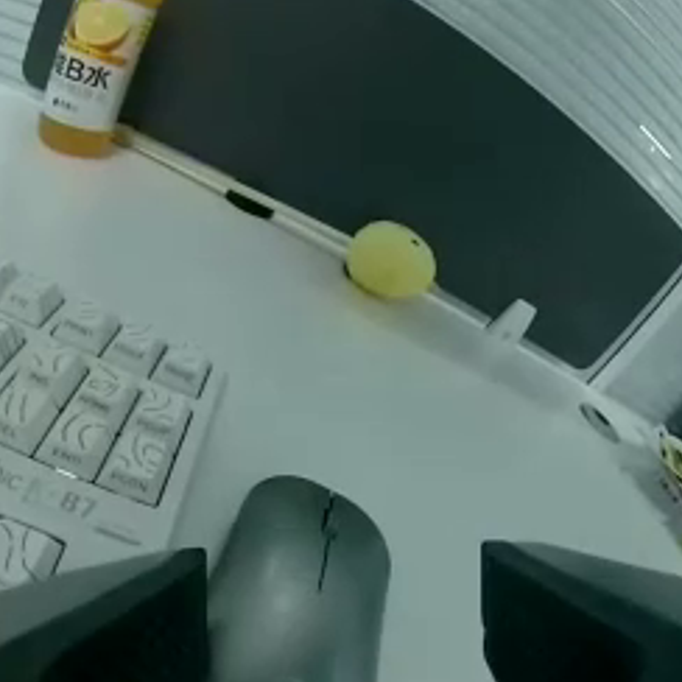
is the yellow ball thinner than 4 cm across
No.
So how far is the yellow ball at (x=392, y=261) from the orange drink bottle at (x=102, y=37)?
28.9 cm.
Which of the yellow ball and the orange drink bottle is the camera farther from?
The yellow ball.
